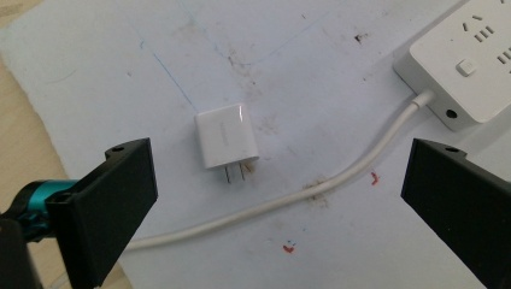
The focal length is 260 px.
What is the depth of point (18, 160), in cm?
25.4
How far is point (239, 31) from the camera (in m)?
0.265
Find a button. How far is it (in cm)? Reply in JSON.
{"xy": [467, 66], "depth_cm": 21.2}
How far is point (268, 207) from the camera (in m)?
0.229
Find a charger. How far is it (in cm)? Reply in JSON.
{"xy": [224, 123], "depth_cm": 21.9}
